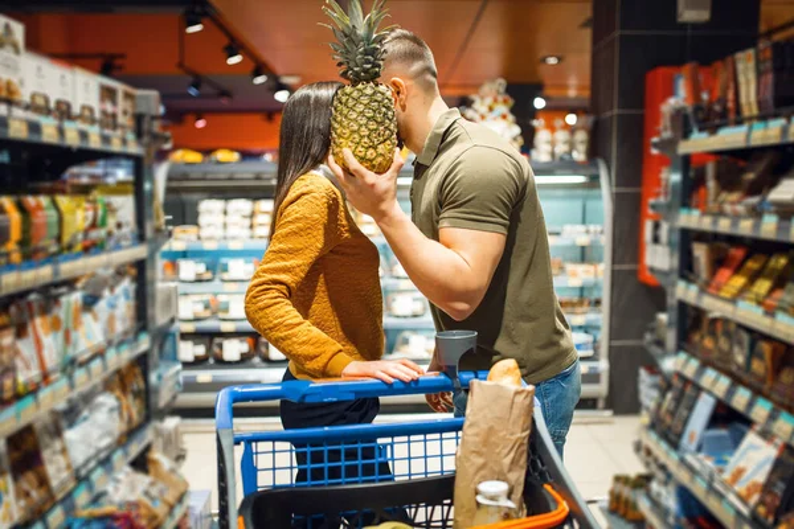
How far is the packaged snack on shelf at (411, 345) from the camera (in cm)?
508.2
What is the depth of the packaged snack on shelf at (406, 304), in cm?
506.2
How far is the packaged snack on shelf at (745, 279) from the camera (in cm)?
274.6
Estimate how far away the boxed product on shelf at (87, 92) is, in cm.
258.4
